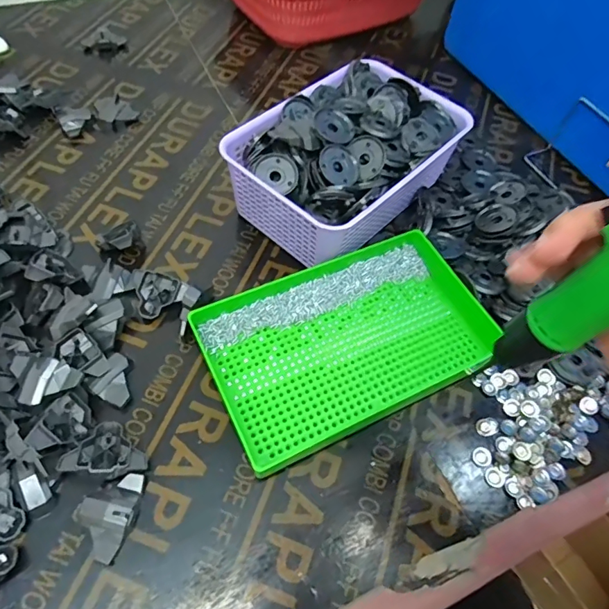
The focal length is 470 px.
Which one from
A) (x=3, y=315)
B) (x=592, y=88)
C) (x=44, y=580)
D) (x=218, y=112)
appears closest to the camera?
(x=44, y=580)

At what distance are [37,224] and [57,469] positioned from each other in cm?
24.1

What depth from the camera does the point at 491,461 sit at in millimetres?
388

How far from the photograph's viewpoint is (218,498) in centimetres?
36.1

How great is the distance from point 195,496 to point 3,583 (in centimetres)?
13.7

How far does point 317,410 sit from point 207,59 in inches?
21.09

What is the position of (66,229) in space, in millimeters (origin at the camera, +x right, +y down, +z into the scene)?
(-247, -78, 486)

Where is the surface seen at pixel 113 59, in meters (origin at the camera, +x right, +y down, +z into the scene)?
(-0.268, -0.344, 0.658)

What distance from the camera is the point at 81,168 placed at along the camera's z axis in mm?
536

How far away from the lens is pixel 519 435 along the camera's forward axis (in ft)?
1.305

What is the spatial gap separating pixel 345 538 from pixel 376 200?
28.3 cm

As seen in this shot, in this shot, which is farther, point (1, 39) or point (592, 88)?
point (1, 39)

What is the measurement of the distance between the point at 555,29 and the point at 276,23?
14.07 inches

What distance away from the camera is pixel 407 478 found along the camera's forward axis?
0.377m

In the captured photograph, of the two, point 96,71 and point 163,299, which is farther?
point 96,71

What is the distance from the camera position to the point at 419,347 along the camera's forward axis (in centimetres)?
43.1

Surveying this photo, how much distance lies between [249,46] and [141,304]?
470mm

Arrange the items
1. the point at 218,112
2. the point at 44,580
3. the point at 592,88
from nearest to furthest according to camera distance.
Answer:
the point at 44,580
the point at 592,88
the point at 218,112

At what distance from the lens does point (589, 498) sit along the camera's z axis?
377mm

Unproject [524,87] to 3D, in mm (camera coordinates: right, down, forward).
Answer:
(287, -284, 613)

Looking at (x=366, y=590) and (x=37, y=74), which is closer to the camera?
(x=366, y=590)

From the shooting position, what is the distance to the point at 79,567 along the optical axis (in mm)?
327

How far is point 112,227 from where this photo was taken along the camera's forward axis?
1.620ft
